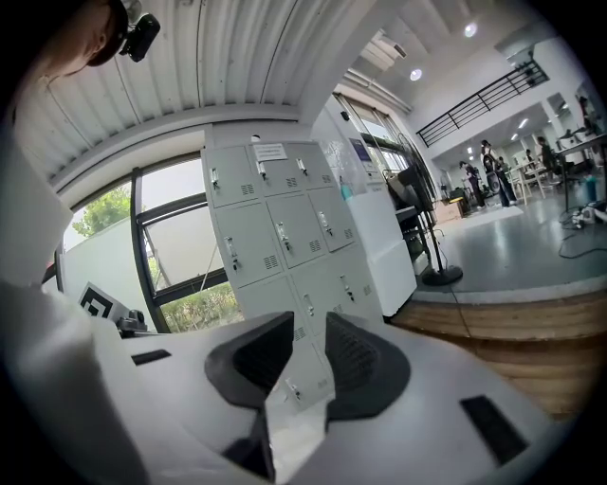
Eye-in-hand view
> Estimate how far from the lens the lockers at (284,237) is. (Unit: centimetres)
82.2 cm
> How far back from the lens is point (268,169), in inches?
33.8 in
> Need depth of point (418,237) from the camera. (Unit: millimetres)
1664 mm
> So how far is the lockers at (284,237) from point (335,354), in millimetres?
761 mm
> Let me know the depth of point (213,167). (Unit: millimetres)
718 mm
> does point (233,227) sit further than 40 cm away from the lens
yes
